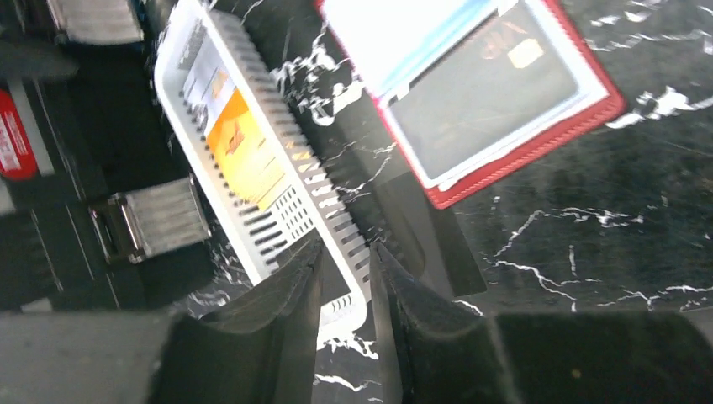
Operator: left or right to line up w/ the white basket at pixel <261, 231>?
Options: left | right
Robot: left
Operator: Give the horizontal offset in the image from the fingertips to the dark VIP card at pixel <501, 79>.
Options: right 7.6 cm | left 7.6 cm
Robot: right 7.6 cm
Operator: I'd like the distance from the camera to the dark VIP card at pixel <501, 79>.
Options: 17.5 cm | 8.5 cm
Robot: 17.5 cm
